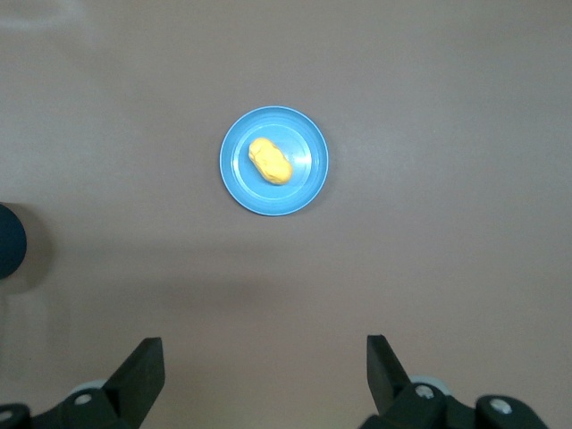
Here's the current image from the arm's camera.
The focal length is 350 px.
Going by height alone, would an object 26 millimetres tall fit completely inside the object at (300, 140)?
no
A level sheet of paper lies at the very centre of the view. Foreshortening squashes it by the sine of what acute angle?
approximately 86°
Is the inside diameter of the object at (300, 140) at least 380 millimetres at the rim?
no
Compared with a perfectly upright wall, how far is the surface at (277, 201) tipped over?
approximately 74°
